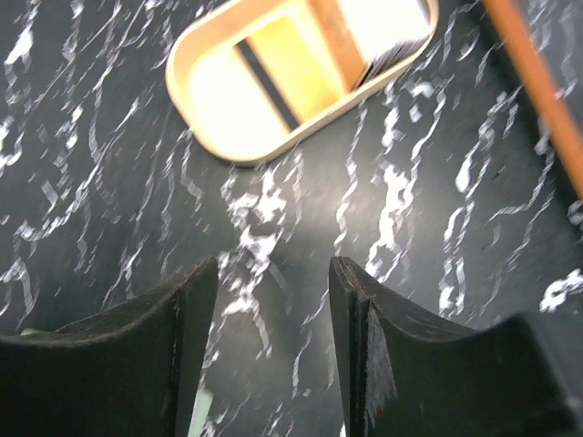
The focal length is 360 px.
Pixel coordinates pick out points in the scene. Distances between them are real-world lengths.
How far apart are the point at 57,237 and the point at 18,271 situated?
0.04m

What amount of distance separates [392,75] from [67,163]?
0.26m

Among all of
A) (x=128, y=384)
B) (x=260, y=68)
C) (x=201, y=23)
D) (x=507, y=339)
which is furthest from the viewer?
(x=260, y=68)

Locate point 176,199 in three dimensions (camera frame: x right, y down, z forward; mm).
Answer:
(-92, -18, 285)

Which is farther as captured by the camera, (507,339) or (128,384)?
(128,384)

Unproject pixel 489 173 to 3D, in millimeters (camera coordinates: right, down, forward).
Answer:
(162, -40, 292)

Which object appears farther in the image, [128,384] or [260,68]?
[260,68]

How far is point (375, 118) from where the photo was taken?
0.29 meters

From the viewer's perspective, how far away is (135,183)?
0.933 ft

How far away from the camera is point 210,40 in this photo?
0.870 feet

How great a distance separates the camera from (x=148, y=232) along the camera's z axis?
285 mm

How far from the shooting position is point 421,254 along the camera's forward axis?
29.1 centimetres

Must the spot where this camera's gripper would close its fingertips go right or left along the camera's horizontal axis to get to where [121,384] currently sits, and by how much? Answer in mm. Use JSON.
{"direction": "left", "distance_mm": 22}

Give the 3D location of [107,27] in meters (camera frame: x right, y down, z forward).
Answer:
(-0.148, -0.155, 0.283)

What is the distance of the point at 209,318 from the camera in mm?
138

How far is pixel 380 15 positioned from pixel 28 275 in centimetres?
32.3

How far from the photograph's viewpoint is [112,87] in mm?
283

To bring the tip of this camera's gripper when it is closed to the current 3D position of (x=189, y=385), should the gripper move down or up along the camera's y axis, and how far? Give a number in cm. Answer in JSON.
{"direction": "down", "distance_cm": 3.4}

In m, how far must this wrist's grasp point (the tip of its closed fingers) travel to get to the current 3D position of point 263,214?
0.14

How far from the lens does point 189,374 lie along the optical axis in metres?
0.11

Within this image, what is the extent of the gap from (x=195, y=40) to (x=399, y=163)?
0.18 m

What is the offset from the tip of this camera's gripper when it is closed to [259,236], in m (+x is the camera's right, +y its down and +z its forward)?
(-0.018, -0.005, 0.138)

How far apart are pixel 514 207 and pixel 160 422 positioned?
30.5 centimetres

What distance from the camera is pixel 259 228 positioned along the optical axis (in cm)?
28.7

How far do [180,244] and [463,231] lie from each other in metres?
0.23

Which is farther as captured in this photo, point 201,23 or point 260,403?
point 260,403

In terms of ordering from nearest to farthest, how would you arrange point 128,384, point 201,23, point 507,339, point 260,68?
point 507,339
point 128,384
point 201,23
point 260,68
